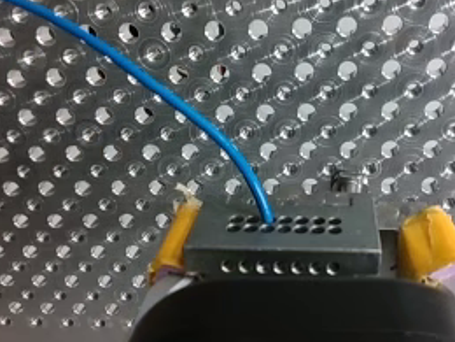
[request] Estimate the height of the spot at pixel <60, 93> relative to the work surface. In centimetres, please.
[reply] ~0.0 centimetres
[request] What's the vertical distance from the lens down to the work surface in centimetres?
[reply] ~23.6 centimetres
